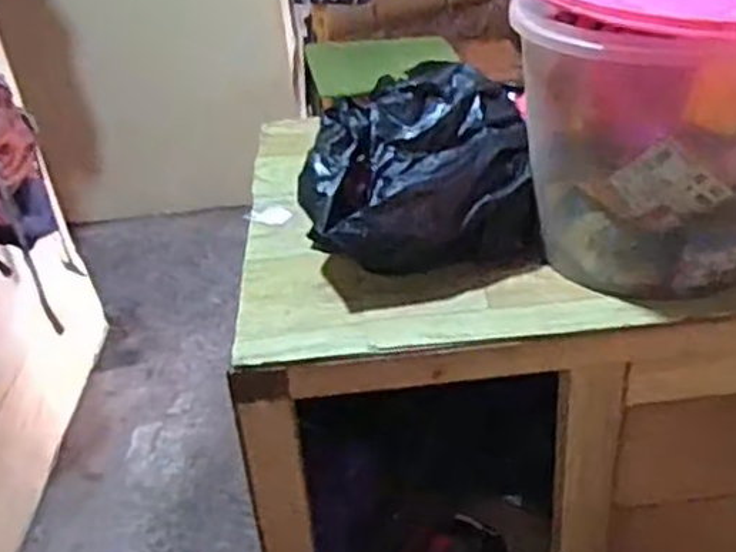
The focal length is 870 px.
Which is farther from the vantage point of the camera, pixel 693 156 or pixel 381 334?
pixel 381 334

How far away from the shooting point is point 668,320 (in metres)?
0.727

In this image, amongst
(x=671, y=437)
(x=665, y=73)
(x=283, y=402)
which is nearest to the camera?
(x=665, y=73)

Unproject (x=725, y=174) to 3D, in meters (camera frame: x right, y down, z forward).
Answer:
(0.285, -0.081, 0.670)

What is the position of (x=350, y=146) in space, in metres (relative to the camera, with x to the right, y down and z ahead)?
(-0.015, -0.117, 0.785)

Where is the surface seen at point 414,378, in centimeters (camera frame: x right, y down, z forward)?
(4.0, 8.6, 72.6)

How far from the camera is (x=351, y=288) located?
31.67 inches

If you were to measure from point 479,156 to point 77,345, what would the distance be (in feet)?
5.999

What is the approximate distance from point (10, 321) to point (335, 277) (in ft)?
4.869

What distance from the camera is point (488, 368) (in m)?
0.726

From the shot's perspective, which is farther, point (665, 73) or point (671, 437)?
point (671, 437)

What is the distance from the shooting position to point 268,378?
724 millimetres

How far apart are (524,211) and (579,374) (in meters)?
0.164

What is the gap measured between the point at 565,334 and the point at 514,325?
0.145 ft

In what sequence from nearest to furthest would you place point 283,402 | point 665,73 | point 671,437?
point 665,73 < point 283,402 < point 671,437

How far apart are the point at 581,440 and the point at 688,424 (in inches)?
4.19

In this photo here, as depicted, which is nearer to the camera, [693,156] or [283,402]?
[693,156]

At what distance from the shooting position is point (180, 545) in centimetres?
198.2

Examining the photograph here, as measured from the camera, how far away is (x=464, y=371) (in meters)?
0.724

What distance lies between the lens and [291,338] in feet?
2.418

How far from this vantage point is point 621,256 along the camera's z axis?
2.448ft

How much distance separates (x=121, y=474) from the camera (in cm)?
219.2

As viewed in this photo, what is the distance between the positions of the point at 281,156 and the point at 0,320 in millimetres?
1242
